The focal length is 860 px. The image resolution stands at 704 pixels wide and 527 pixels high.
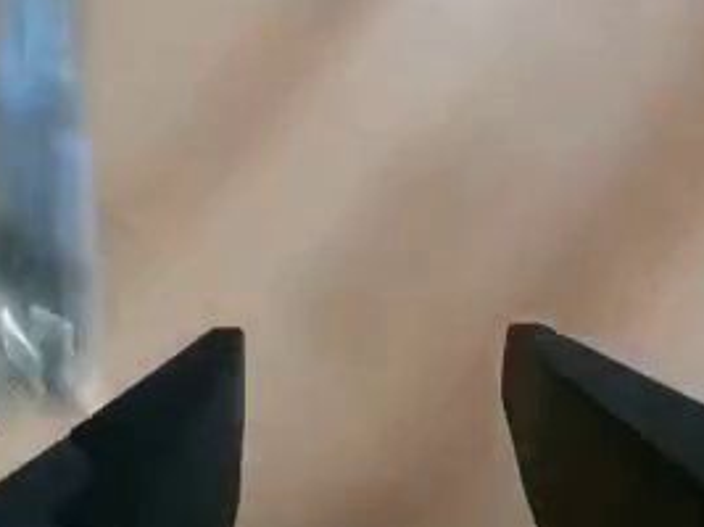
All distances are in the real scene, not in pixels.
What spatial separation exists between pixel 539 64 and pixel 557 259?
0.173 feet

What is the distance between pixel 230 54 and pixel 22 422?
0.113 m

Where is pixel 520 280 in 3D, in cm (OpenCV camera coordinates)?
(4.4, 0.4, 23.2)

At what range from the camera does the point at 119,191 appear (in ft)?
0.737

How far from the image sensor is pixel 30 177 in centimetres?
22.3

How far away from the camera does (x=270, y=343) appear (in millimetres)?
228

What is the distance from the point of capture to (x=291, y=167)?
0.746ft

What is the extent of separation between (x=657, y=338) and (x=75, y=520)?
0.203 metres

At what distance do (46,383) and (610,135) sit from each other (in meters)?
0.164

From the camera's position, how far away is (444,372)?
9.08 inches

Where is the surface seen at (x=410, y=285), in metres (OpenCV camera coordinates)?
(0.015, 0.006, 0.230)

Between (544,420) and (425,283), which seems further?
(425,283)

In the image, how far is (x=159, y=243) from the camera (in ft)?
0.739

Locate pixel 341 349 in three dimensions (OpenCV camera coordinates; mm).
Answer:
(-3, 22, 229)

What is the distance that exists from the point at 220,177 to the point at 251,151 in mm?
11

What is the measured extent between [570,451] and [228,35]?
16.8 centimetres

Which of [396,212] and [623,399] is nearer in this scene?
[623,399]

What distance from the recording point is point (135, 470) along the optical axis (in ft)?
0.215

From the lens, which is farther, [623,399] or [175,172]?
[175,172]

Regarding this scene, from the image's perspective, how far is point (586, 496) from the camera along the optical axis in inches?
3.36

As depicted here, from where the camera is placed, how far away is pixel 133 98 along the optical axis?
8.83 inches
